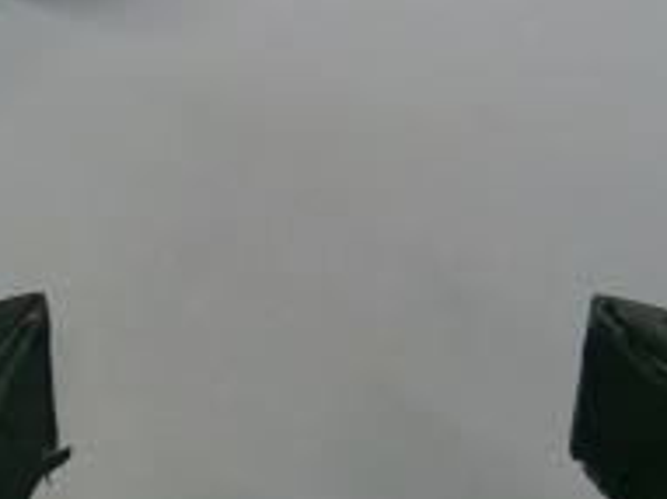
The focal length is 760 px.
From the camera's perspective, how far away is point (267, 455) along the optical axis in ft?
0.57

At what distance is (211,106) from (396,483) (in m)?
0.12

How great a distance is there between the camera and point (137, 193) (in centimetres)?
21.0

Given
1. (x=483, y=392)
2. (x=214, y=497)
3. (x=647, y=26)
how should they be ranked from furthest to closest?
(x=647, y=26), (x=483, y=392), (x=214, y=497)

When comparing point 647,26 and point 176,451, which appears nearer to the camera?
point 176,451

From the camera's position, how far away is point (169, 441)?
174mm

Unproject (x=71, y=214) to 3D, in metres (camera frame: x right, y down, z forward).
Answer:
(-0.072, -0.010, 0.204)

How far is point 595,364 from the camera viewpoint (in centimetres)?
9.7

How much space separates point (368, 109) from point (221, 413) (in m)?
0.11

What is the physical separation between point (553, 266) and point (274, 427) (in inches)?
3.48

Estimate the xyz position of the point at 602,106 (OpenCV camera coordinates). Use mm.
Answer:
(81, -43, 246)

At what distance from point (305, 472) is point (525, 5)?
0.18 meters

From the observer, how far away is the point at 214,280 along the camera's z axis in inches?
7.79

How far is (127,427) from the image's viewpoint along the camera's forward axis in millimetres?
174

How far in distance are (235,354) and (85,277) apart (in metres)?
0.04

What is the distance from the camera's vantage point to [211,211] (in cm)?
21.0

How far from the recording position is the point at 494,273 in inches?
8.22

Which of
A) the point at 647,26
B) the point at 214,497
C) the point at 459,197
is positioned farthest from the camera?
the point at 647,26

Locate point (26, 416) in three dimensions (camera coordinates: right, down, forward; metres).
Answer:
(-0.035, 0.019, 0.082)

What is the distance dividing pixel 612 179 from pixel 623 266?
30 mm

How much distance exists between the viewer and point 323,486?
0.17 m

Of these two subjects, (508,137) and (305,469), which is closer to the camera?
(305,469)

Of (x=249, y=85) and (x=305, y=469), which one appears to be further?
(x=249, y=85)
